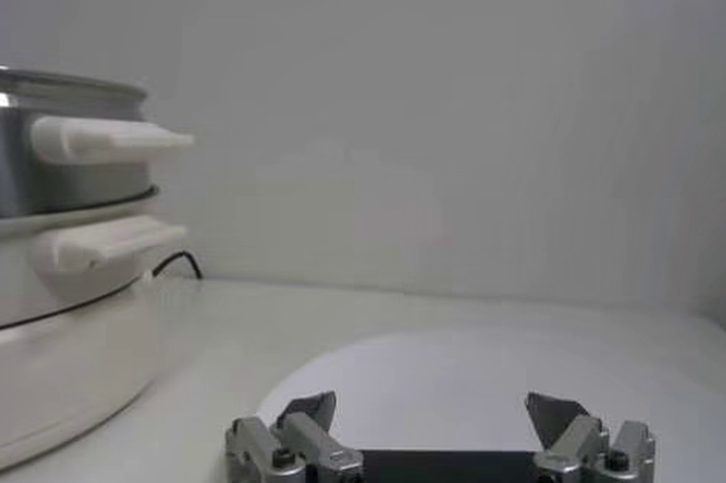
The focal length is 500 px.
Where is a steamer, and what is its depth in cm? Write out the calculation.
Location: (20, 293)
Opposite edges: (56, 74), (56, 446)
Size in the image = 446 - 74 = 372 px
Physical size ~ 21.7 cm
Depth = focal length * physical size / size in the image = 500 * 21.7 / 372 = 29.2 cm
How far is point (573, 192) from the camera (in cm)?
58.2
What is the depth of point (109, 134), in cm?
26.7
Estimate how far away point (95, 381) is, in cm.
32.2
